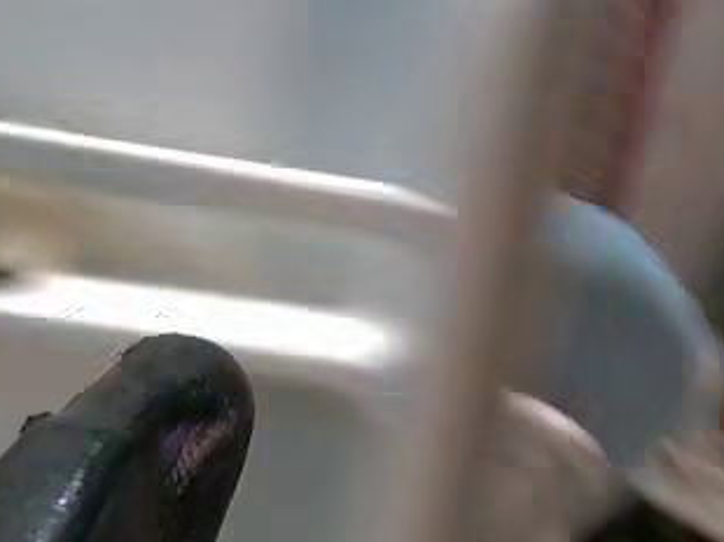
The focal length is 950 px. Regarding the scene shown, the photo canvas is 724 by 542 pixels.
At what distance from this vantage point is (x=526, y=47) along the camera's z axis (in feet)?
0.759

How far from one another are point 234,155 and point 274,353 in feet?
0.238

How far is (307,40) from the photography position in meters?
0.286

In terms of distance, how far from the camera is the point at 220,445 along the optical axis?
92 millimetres

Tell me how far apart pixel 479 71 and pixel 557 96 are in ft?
0.068

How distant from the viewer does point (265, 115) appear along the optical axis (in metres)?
0.290

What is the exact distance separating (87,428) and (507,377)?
196 mm

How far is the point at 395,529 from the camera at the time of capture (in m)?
0.282

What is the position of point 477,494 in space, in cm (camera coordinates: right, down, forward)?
(3.4, 6.5, 27.1)

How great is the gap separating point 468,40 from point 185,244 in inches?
3.62

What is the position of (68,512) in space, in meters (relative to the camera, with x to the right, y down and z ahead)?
(-0.020, 0.017, 0.067)

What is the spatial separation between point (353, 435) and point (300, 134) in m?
0.091

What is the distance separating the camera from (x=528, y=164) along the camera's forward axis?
241mm

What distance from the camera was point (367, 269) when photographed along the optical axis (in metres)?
0.259

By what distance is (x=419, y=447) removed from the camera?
260mm

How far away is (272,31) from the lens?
0.285m

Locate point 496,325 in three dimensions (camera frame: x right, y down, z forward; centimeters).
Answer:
(3.6, 1.5, 25.3)

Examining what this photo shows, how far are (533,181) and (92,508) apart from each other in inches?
7.49
